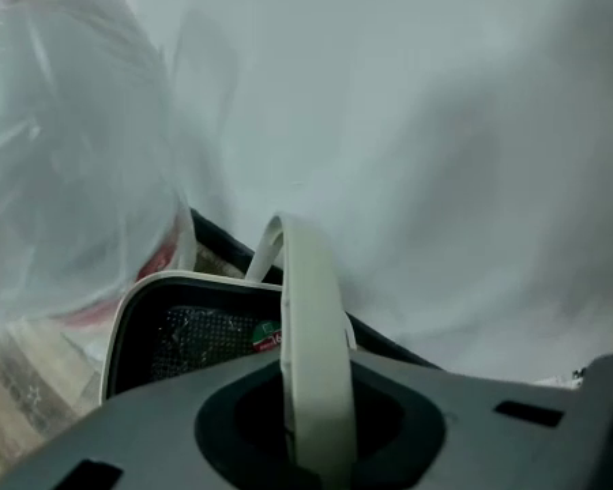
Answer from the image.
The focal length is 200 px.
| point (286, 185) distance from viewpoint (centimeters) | 26.7 |
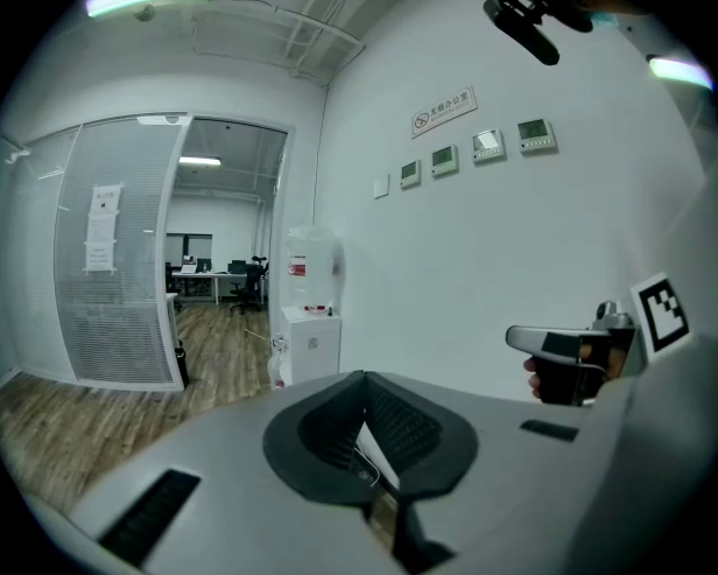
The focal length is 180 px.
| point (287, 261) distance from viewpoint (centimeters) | 138.6 |
